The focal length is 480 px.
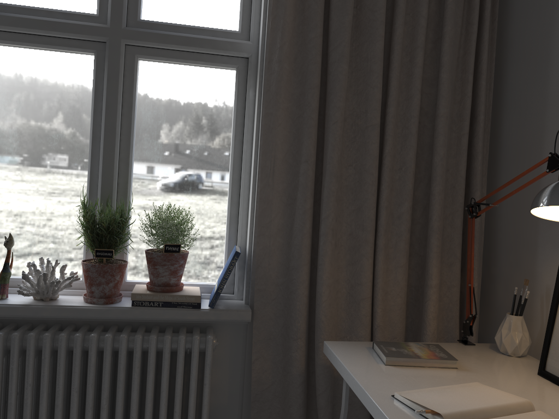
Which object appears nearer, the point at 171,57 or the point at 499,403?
the point at 499,403

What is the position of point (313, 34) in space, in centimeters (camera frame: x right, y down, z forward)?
(12, -59, 166)

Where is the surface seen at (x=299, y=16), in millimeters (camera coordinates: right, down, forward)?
(70, -676, 1707)

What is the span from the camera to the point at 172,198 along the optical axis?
6.08ft

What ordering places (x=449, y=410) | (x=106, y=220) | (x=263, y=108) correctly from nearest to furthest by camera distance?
(x=449, y=410)
(x=106, y=220)
(x=263, y=108)

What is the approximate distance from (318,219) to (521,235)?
697mm

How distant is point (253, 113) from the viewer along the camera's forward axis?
1840 mm

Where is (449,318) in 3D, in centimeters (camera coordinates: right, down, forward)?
(61, 40, 176)

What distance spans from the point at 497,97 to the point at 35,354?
6.14ft

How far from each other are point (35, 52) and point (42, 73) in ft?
0.25

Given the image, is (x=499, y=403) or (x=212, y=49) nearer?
(x=499, y=403)

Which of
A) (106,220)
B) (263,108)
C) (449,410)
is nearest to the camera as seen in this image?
(449,410)

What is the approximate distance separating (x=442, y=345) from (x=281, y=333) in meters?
0.54

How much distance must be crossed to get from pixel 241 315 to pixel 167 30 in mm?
1082

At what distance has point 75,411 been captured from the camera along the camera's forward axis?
1.58 meters

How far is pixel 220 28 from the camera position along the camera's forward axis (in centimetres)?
186

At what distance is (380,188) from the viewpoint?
5.66 feet

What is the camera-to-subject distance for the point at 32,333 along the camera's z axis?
156 centimetres

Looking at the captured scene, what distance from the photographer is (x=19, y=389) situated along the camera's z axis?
1.59 metres

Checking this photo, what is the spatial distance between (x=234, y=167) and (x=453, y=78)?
87 centimetres

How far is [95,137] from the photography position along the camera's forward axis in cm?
178

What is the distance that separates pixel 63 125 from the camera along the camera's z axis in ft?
5.84

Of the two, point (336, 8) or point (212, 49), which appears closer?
point (336, 8)
